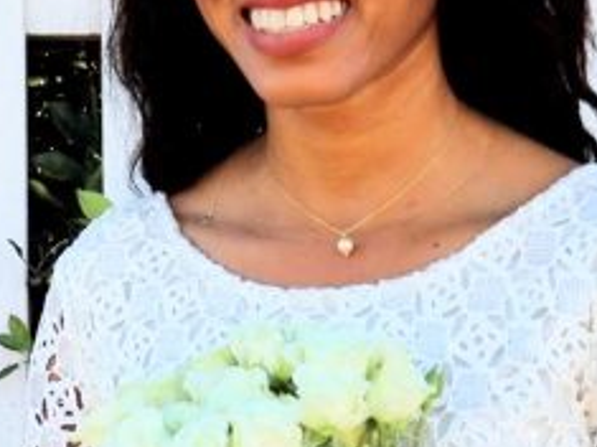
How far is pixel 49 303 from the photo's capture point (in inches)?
80.7

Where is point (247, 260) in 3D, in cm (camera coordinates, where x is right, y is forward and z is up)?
(-5, 193, -3)

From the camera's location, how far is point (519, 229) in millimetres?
1821

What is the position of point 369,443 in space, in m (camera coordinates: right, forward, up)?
(0.05, 1.46, -0.15)

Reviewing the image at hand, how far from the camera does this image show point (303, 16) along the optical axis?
5.64 ft

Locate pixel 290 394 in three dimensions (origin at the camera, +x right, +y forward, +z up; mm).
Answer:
(-5, 1457, -115)

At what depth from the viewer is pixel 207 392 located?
142cm

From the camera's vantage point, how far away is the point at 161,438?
4.59ft

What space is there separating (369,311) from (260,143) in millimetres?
324

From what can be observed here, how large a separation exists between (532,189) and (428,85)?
0.42ft

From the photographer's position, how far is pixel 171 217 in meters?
2.02

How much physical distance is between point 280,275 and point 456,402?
0.23 meters

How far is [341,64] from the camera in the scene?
68.0 inches

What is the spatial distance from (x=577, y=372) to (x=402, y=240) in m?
0.22

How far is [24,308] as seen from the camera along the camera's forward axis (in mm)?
2489

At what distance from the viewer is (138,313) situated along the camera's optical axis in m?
1.93

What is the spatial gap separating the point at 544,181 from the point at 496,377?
0.21m

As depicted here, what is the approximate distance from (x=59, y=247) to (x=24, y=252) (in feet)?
0.45
